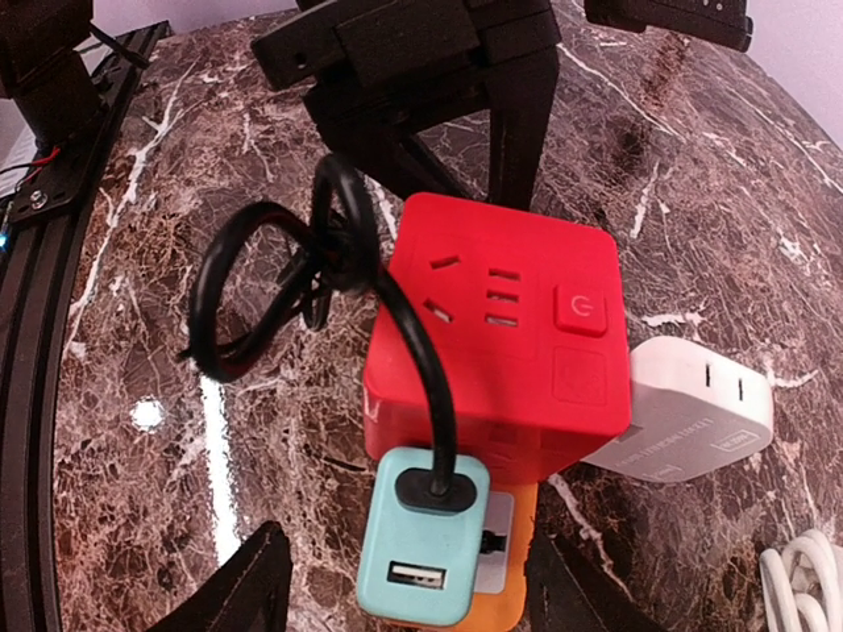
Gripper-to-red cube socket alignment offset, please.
Right by 23 millimetres, up by 50 millimetres.

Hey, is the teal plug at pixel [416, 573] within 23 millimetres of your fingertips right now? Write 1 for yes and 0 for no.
1

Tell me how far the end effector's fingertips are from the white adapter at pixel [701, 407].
Approximately 81 millimetres.

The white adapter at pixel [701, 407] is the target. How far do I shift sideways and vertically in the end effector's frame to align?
Right by 75 millimetres, up by 24 millimetres.

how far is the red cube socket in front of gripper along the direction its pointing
Approximately 29 millimetres.

